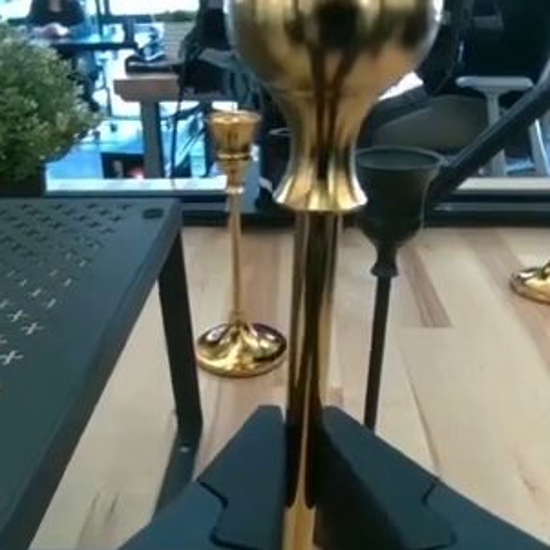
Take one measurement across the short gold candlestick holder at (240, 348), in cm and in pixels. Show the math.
Actual size ≈ 17.5 cm
Edges: (241, 112), (241, 377)
Size in pixels = 377 - 112 = 265 px
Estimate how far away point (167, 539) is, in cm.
6.1
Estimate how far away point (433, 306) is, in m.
0.50
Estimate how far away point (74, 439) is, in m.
0.15
